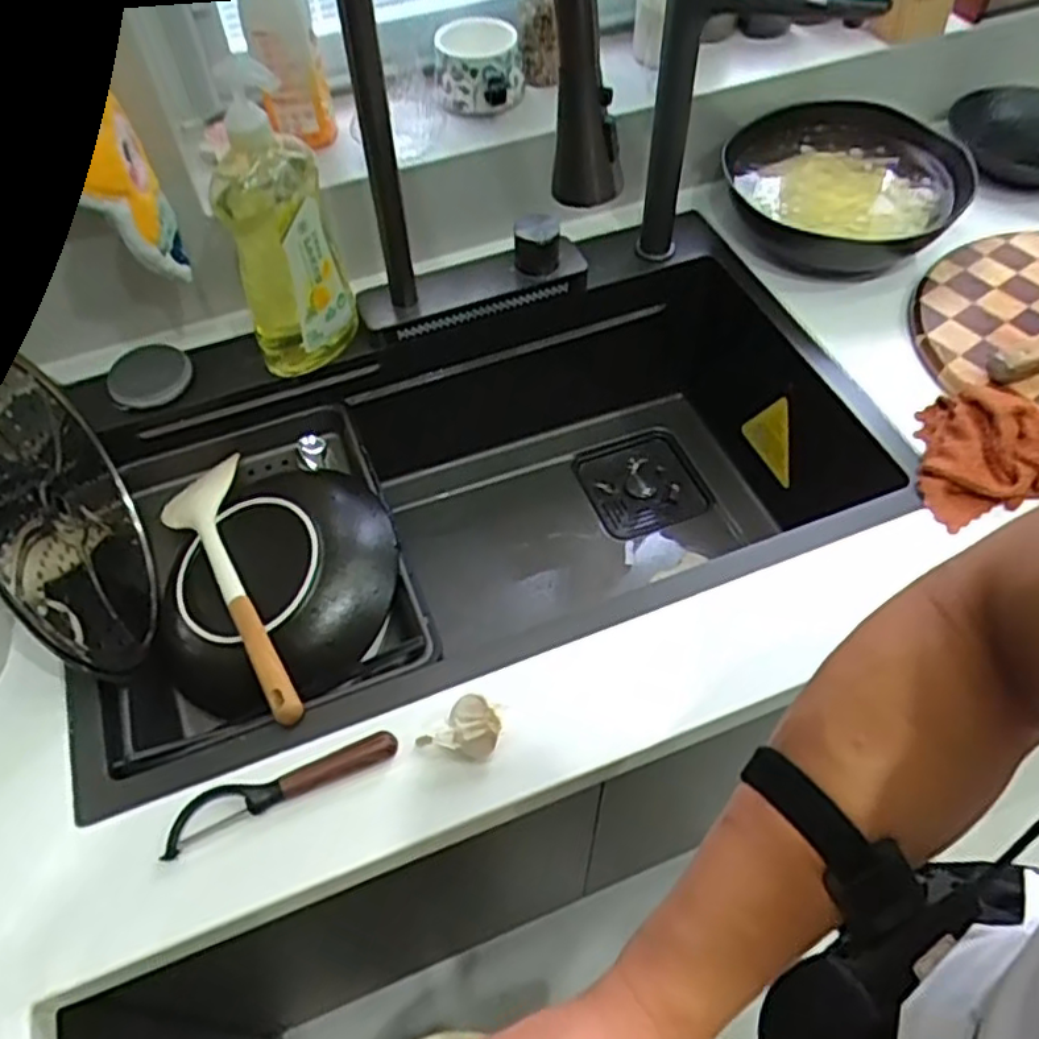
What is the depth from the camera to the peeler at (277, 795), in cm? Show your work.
Edges: (166, 840), (393, 733)
Real size across the line of sight ≈ 17.4 cm
Size in pixels = √((393 - 166)² + (840 - 733)²) = 251 px
Focal length ≈ 810 px
Depth = focal length × real size / size in pixels = 810 × 17.4 / 251 = 56.2 cm
